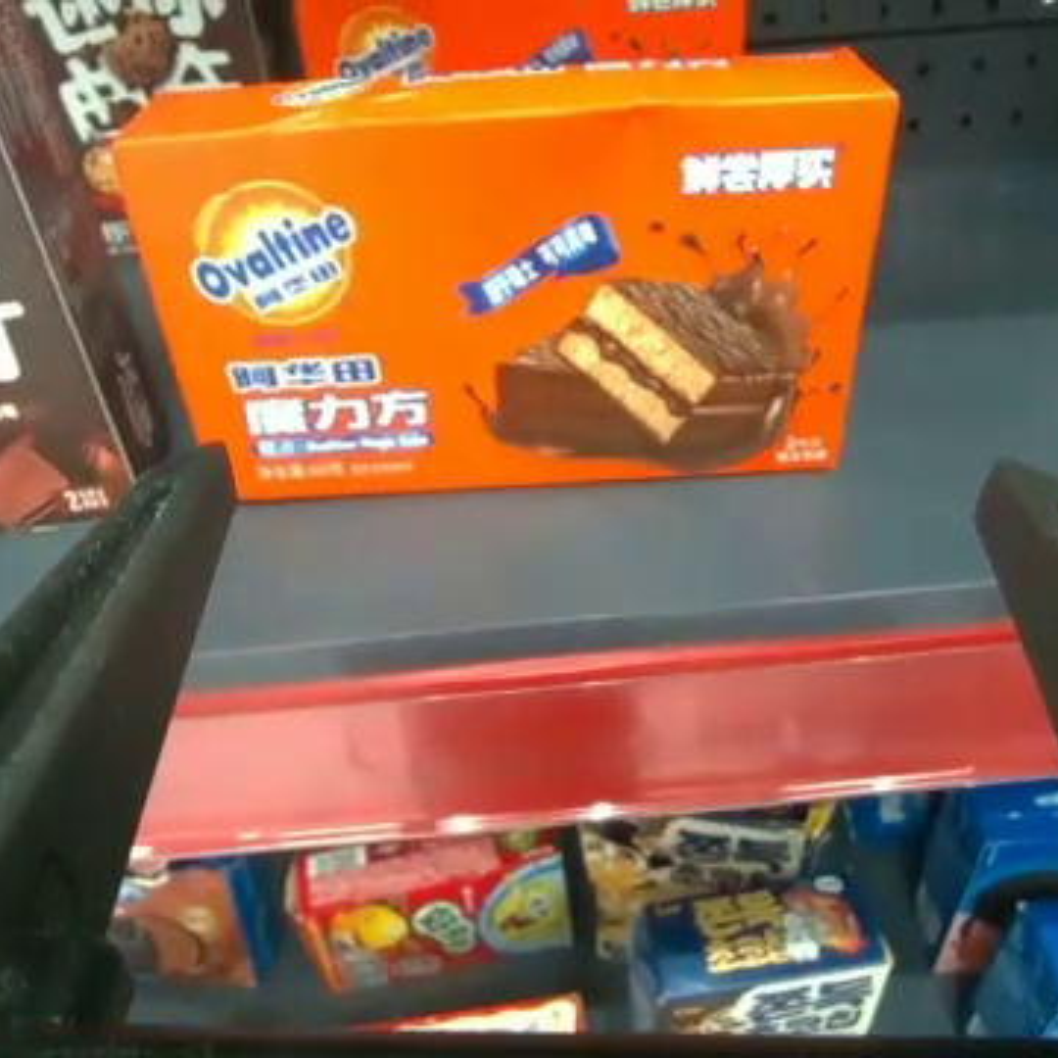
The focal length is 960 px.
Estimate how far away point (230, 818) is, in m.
0.230
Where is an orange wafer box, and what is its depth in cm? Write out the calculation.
Position in the image: (501, 265)
Opposite edges: (154, 298), (872, 258)
Apparent span = sqrt((872 - 154)^2 + (298 - 258)^2) = 719 px
Physical span: about 17.3 cm
Distance = focal length * physical span / apparent span = 960 * 17.3 / 719 = 23.1 cm
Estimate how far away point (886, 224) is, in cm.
39.9
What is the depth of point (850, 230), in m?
0.225
